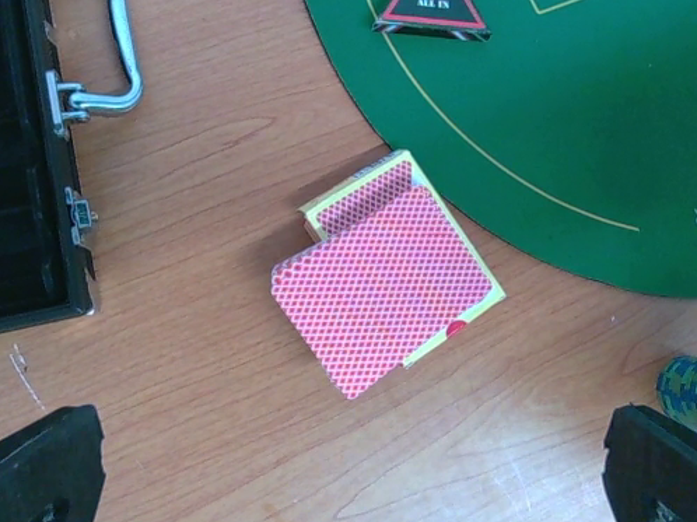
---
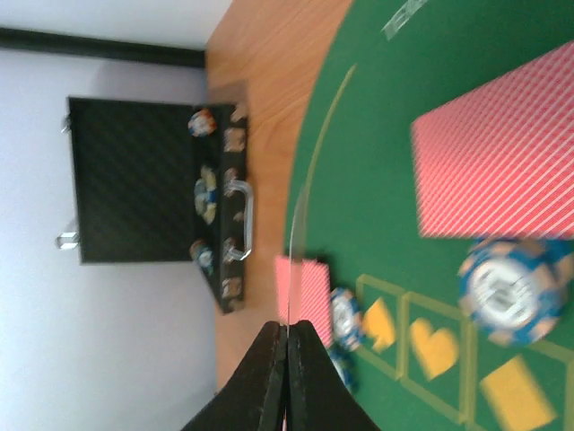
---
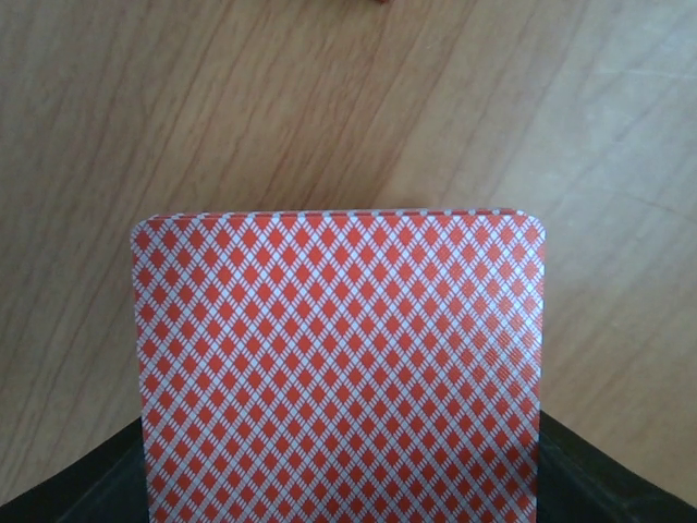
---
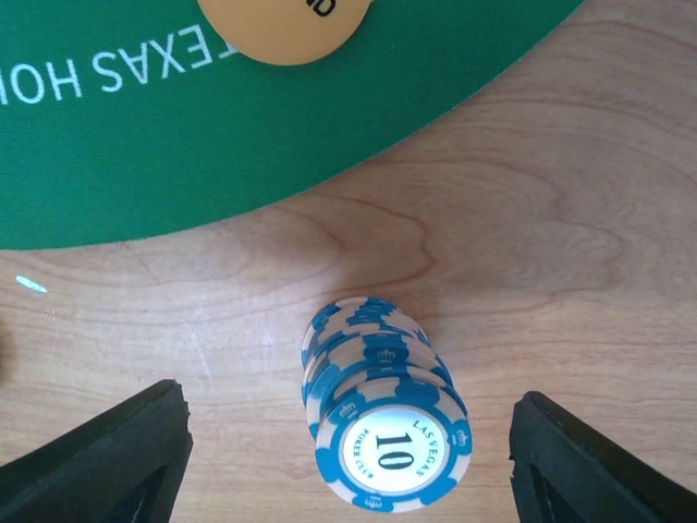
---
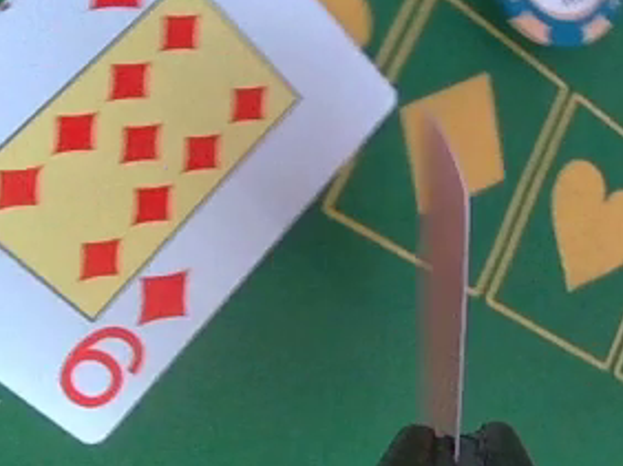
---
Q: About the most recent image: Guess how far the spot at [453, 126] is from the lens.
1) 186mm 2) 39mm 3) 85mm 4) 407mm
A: 1
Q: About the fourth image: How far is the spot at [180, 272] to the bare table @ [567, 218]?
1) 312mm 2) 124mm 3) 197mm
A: 2
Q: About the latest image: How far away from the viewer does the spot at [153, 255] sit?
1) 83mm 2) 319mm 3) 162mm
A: 3
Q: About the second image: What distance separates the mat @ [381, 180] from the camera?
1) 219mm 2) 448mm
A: 1
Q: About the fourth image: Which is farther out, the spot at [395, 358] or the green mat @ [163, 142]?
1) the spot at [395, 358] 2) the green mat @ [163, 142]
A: 2
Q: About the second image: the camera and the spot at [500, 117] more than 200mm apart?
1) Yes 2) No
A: 2
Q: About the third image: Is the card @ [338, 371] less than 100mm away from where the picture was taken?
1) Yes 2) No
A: 1
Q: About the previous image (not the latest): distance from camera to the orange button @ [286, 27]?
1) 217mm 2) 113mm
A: 2
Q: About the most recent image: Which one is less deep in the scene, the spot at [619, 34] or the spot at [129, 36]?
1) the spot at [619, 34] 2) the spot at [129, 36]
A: 2
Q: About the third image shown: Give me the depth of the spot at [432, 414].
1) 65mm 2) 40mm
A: 1
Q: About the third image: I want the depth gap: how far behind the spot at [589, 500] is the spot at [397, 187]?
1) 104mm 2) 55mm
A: 2
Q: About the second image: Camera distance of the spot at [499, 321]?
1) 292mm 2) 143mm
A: 2
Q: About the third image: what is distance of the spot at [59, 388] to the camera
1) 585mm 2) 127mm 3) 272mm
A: 2
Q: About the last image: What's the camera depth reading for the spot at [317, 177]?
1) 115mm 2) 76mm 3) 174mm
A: 3
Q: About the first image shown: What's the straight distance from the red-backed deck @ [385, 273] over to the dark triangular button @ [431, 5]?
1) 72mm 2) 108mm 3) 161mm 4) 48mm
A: 3
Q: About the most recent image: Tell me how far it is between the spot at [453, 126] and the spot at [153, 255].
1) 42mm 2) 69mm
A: 2
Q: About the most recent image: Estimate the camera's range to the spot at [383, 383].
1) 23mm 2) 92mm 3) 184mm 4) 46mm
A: 3
